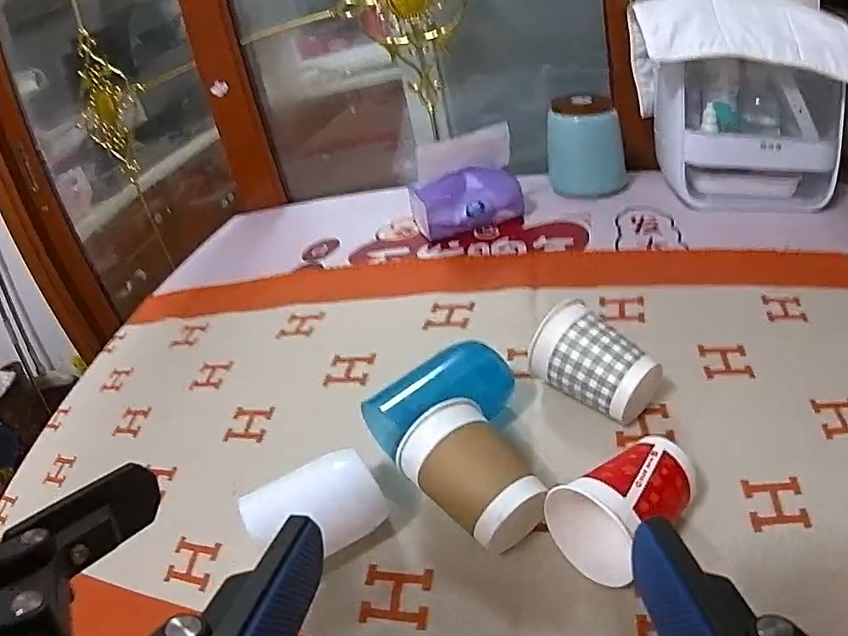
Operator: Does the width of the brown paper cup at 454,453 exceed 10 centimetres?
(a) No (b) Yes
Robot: a
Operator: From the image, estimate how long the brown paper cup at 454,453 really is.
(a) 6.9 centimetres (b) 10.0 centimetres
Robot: b
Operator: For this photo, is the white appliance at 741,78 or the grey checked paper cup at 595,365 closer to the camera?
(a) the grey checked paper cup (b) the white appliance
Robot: a
